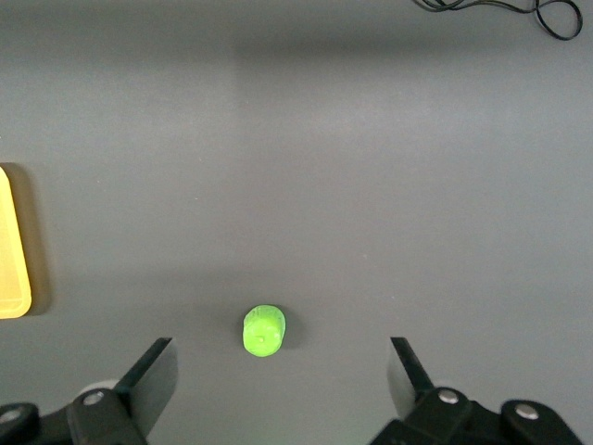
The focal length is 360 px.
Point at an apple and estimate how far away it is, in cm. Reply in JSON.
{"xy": [264, 330], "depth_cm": 56.2}
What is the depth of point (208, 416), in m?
0.65
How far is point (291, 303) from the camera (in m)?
0.61
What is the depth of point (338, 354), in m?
0.63
